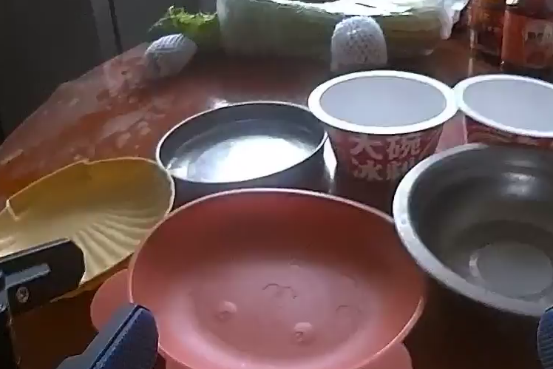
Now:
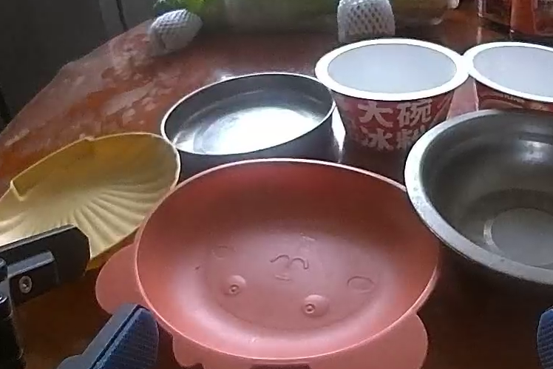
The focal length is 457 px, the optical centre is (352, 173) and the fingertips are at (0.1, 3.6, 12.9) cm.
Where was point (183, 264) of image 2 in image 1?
[176, 289]
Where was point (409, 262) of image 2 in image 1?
[395, 293]
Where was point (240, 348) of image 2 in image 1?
out of view
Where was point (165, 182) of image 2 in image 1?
[159, 208]
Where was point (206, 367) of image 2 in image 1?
out of view
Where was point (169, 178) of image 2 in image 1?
[163, 205]
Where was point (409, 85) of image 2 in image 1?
[399, 118]
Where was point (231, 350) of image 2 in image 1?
out of view
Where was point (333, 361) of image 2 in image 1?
out of view
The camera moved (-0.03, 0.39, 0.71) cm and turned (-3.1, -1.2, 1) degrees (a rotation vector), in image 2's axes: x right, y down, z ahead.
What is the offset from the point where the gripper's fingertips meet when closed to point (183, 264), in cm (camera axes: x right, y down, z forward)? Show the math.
In image 1: (176, 289)
Lens distortion: too large to triangulate
Depth ≈ 22.9 cm
Right of the camera ≈ -9.0 cm
Down from the camera ≈ 4.8 cm
From the fingertips = (right, down, depth) - fingertips = (-9.0, 4.8, 22.9) - (0.1, 3.6, 12.9) = (-9.1, 1.2, 10.0) cm
Between the fingers? no
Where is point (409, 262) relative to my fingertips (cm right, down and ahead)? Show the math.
In image 1: (395, 293)
Lens distortion: small
With the camera's turn undone = (395, 293) rotated by (3.1, 1.2, -1) degrees = (406, 266)
Shift in y = 266 - 262 = 4 px, too small to triangulate
Depth ≈ 21.6 cm
Right of the camera = (x - centre x) × depth / focal length = (409 - 352) × 21.6 / 457 = 2.7 cm
Down from the camera = (y - centre y) × depth / focal length = (262 - 173) × 21.6 / 457 = 4.2 cm
From the fingertips = (right, down, depth) - fingertips = (2.7, 4.2, 21.6) - (0.1, 3.6, 12.9) = (2.6, 0.6, 8.7) cm
Between the fingers? no
